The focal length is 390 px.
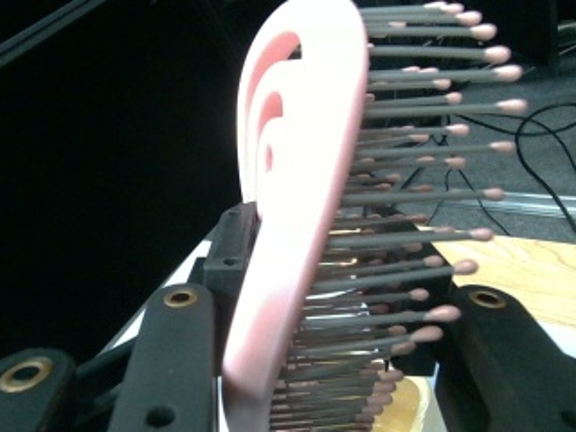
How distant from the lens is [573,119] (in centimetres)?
132.0

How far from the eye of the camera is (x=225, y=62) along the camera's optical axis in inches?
51.45

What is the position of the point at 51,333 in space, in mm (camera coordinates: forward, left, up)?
(1022, 638, -318)

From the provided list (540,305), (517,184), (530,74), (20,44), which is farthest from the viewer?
(530,74)

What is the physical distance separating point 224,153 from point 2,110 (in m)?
0.664

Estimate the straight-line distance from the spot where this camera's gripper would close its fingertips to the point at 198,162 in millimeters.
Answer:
1240

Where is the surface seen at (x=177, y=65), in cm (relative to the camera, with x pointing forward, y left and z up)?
(117.5, 33.8, 45.9)

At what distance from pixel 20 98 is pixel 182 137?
0.453 m

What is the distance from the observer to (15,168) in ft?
2.992

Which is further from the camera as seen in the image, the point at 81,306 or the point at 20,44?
the point at 81,306

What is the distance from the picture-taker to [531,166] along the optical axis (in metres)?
1.263

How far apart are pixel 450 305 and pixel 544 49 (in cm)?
169.3

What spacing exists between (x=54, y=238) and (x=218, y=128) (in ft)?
2.029

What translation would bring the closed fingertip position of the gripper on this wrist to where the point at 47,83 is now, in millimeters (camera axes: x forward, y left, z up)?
(819, 596, 333)

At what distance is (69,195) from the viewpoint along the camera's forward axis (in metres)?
1.011

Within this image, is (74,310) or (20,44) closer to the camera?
(20,44)

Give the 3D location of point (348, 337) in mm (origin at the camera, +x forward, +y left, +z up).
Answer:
(76, -12, -23)

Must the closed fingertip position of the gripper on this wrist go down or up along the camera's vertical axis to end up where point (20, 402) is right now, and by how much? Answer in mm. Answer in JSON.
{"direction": "down", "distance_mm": 18}

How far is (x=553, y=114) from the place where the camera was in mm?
1381

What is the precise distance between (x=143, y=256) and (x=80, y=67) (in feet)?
1.836

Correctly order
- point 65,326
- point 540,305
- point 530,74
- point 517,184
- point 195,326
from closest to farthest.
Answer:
point 195,326 → point 540,305 → point 65,326 → point 517,184 → point 530,74

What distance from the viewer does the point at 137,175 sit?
3.751 feet

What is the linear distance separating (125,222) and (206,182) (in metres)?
0.313

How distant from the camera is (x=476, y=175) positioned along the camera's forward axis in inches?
52.99

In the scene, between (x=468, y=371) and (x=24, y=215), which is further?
(x=24, y=215)

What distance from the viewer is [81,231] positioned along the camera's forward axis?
1.047m

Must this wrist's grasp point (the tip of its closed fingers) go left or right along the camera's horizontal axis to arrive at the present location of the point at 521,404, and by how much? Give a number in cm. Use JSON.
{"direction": "right", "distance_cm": 2.6}
